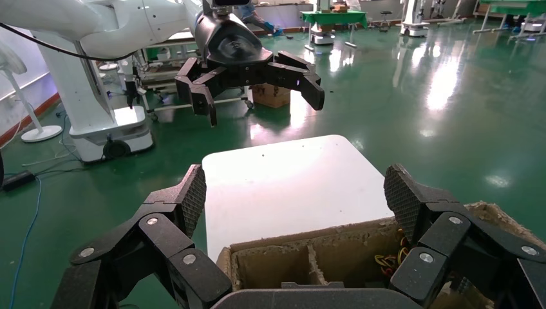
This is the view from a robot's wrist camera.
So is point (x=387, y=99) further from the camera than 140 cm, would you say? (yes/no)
yes
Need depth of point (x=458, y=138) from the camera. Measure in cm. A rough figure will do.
217 cm
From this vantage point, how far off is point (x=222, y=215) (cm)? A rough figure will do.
73 cm
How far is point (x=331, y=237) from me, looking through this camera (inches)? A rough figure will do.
14 in
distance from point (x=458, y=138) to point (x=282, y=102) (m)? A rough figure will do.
1.59 m
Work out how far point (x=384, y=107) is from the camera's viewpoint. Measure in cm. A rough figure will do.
266 cm
